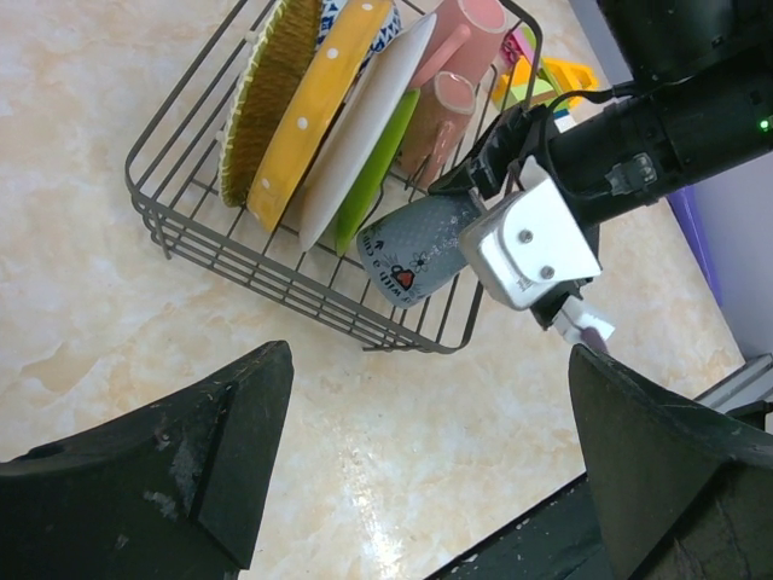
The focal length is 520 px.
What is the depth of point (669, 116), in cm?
24.9
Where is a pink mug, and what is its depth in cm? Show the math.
Position in the image: (445, 109)
Edges: (414, 180), (458, 75)
Size in pixels = √((458 - 414)² + (180 - 75)²) = 114 px
True size ≈ 10.3 cm
Depth = focal length × true size / size in pixels = 520 × 10.3 / 114 = 47.0 cm
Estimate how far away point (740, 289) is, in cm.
79.4
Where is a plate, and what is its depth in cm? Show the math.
Position in the image: (333, 67)
Edges: (292, 96), (332, 117)
Size in pixels = √((332 - 292)² + (117 - 96)²) = 45 px
True size ≈ 2.7 cm
Depth = focal length × true size / size in pixels = 520 × 2.7 / 45 = 31.2 cm
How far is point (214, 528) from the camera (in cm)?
9.7
